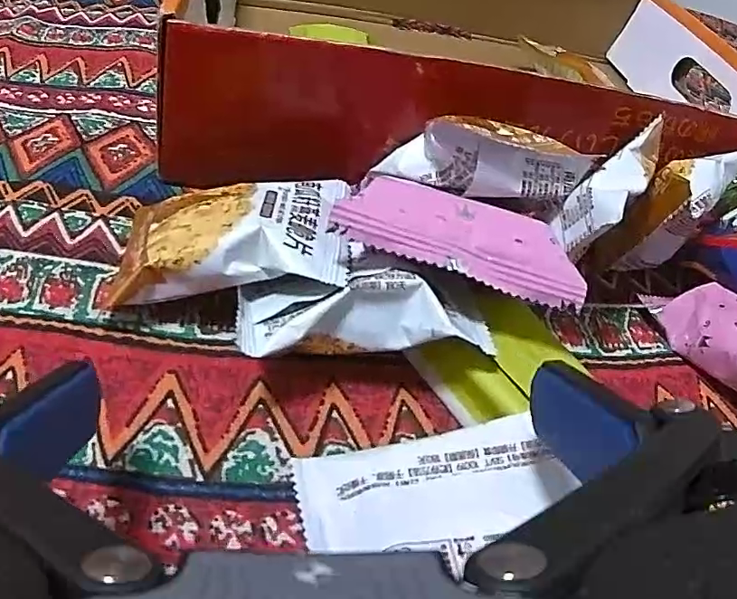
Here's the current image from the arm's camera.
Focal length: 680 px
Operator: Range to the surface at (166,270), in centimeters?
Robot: 19.3 centimeters
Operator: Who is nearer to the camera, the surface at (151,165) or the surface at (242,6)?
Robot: the surface at (151,165)
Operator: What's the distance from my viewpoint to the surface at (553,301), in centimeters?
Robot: 19.0 centimeters
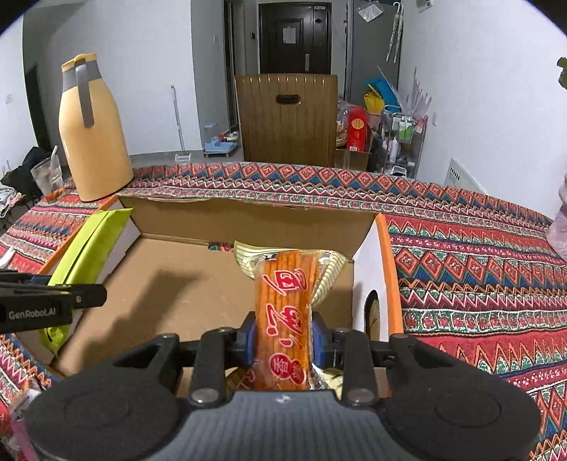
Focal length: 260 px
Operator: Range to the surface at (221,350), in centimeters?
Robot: 8.0 centimeters
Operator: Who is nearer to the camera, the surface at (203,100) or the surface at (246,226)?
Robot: the surface at (246,226)
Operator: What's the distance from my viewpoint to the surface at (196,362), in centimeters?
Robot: 7.1 centimeters
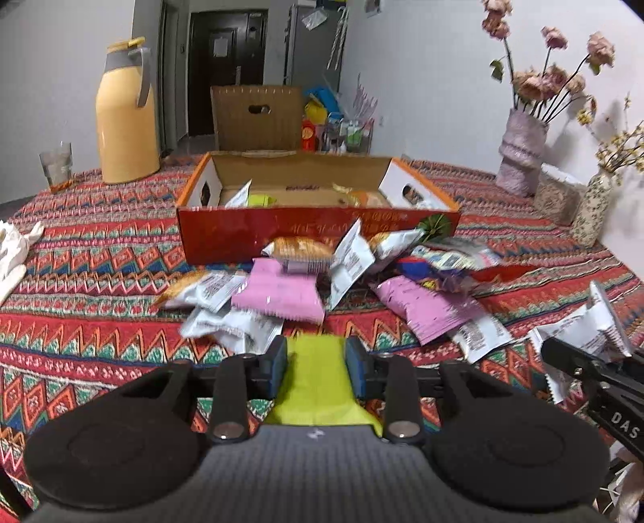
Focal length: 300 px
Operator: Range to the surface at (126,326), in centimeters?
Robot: 23.2 centimeters
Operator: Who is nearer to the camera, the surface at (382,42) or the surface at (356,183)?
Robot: the surface at (356,183)
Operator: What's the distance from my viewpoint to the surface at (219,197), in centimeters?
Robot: 46.4 centimeters
